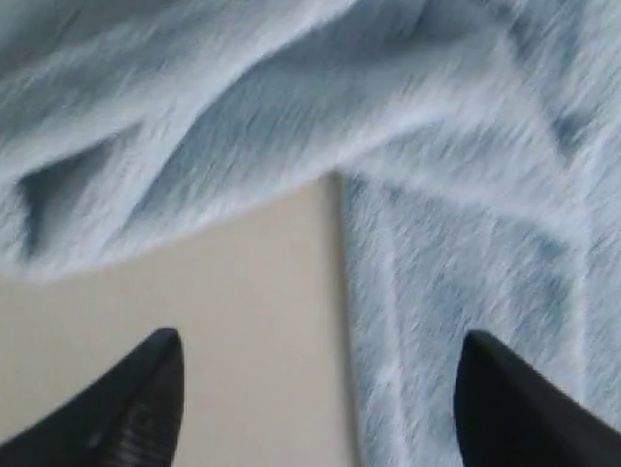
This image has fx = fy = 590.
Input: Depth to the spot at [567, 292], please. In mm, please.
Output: approx. 283mm
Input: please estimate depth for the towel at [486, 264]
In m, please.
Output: approx. 0.268m
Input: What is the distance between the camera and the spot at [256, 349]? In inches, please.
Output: approx. 10.0in
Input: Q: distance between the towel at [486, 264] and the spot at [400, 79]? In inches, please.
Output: approx. 3.7in
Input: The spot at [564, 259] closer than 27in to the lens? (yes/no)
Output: yes
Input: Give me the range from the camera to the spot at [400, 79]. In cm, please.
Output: approx. 23.4cm
